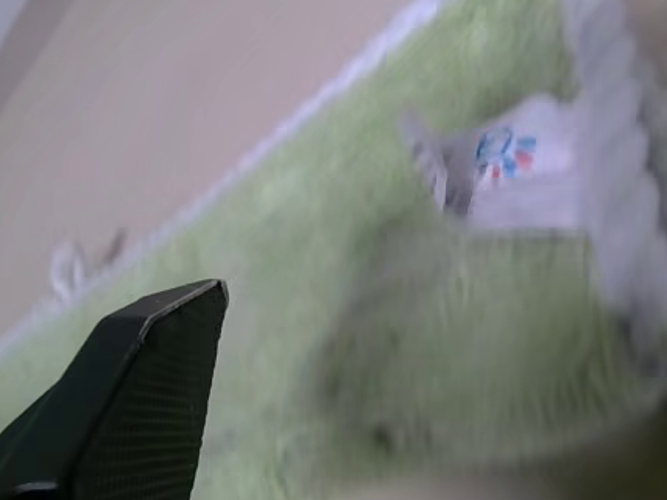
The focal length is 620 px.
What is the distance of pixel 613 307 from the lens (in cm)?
7.5

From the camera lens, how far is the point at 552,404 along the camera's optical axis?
81mm

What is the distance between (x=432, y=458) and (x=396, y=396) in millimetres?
12

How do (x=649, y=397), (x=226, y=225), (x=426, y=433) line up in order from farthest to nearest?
(x=226, y=225) > (x=426, y=433) > (x=649, y=397)

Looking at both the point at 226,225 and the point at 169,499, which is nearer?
the point at 169,499

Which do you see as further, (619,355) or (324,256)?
(324,256)

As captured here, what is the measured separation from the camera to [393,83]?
142 millimetres

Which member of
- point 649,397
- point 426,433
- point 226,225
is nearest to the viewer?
point 649,397

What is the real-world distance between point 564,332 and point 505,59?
5.5 centimetres

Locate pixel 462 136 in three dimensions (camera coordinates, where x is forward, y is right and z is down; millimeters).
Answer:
(112, 24, -21)

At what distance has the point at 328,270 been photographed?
0.446ft

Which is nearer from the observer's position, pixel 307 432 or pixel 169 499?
pixel 169 499

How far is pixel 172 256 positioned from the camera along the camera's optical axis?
20.6 cm

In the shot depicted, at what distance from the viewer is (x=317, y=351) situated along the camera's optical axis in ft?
0.429

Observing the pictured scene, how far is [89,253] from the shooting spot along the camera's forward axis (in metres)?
0.284

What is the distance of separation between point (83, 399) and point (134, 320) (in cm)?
1.4

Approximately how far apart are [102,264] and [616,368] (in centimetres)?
23.2

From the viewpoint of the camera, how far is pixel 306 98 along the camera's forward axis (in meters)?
0.175

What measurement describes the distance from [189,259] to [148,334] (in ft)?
0.405

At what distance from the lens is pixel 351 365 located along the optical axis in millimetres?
118

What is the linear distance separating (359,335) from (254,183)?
0.077m

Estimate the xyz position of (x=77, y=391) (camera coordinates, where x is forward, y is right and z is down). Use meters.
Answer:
(0.066, -0.027, 0.015)

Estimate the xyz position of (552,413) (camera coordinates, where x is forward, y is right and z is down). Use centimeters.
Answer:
(8.1, 2.9, 2.2)
